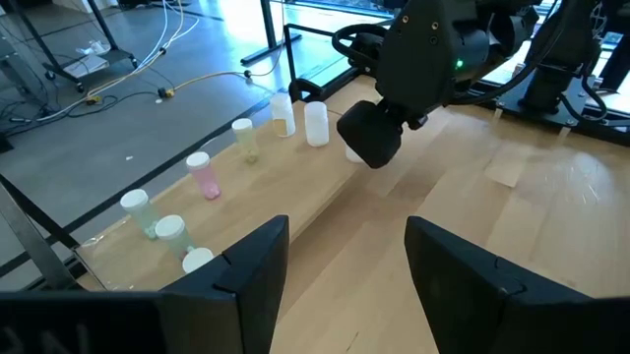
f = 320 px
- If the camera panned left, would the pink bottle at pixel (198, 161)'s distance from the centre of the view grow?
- No
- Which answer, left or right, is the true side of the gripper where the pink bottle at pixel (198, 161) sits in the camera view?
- Left
